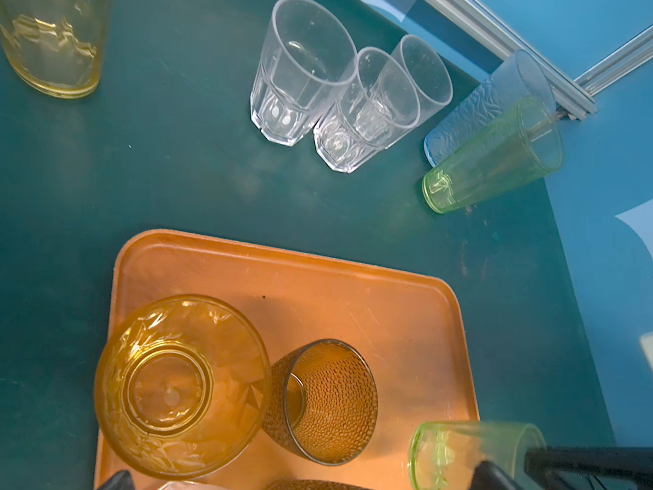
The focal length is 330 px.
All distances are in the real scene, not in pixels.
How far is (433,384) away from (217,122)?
0.340 meters

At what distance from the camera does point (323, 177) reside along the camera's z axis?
15.02 inches

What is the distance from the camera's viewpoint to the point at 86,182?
0.785ft

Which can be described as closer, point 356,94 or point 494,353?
point 356,94

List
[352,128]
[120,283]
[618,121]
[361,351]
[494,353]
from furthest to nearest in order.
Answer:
[618,121]
[494,353]
[352,128]
[361,351]
[120,283]

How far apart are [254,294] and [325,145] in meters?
0.183

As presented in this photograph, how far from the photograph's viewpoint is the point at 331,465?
19.1cm

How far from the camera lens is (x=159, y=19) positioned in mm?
330

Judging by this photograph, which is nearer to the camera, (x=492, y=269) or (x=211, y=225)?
(x=211, y=225)

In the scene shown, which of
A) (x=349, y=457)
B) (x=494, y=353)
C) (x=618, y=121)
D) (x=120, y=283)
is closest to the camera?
(x=349, y=457)

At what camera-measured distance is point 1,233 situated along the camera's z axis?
0.199 m

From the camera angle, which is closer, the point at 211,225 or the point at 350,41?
the point at 211,225

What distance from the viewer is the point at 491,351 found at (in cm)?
44.9

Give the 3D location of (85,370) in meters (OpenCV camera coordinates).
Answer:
(-0.157, 0.076, 0.196)

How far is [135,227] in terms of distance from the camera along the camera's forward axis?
0.247 m

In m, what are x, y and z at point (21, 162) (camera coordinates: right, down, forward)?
(-0.208, -0.052, 0.220)

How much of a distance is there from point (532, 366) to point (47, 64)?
62.6 cm

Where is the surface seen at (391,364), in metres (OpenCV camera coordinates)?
(0.067, 0.118, 0.338)

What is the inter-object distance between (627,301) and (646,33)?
452 millimetres

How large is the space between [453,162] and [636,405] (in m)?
0.535

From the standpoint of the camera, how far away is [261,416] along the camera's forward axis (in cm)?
16.2

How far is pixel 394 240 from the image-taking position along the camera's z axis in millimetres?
412

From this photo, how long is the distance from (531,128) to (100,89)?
419 mm
